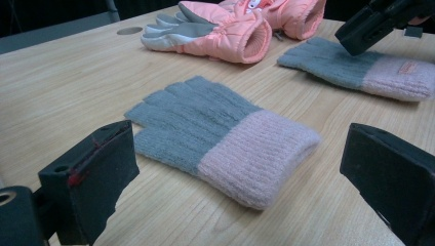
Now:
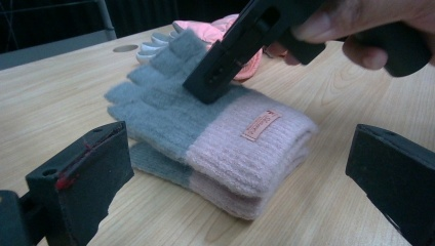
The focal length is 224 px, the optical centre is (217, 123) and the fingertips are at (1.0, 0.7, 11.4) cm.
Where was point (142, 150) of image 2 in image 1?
[149, 136]
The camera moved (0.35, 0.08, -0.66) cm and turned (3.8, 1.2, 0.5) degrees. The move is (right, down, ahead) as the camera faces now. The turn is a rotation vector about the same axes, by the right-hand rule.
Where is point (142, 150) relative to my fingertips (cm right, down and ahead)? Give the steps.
Match in image 1: (149, 136)
Lens distortion: small
Without the rotation = (149, 136) rotated by (-3.8, -1.2, -0.5) degrees = (144, 152)
Shift in x = 144 - 142 = 2 px, too small to triangulate
Depth by eye ≈ 17.7 cm
Right of the camera = (x - centre x) * depth / focal length = (142 - 217) * 17.7 / 224 = -5.9 cm
Down from the camera = (y - centre y) * depth / focal length = (150 - 123) * 17.7 / 224 = 2.1 cm
Offset = (right, down, depth) - fingertips = (-5.9, 2.1, 17.7) - (1.0, 0.7, 11.4) = (-6.9, 1.4, 6.3) cm
Between the fingers? no
